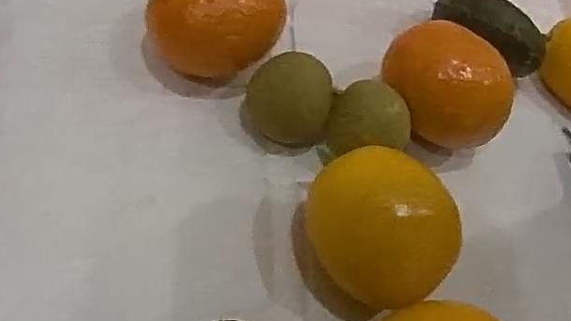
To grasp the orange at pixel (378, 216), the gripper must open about 1.5 in.
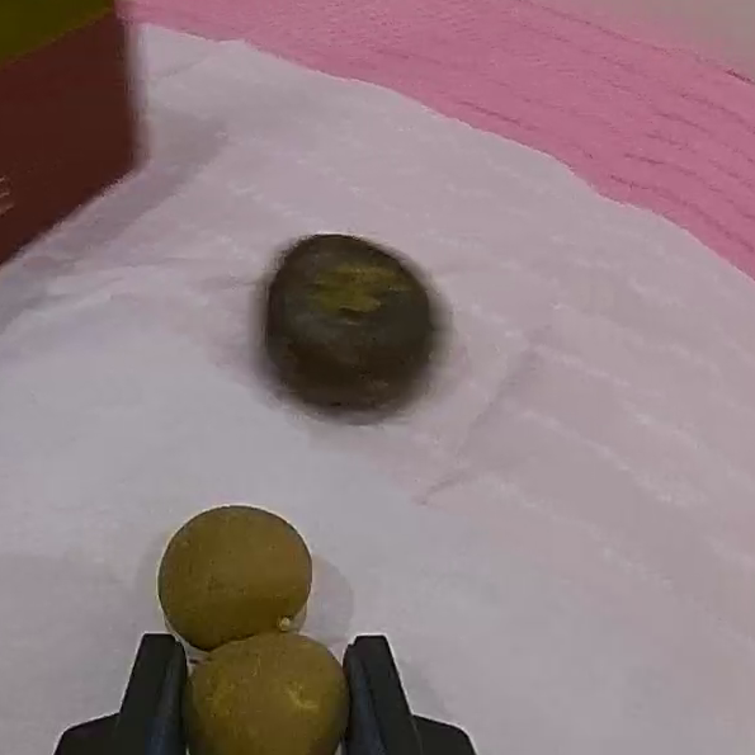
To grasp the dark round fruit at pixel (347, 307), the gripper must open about 1.4 in.
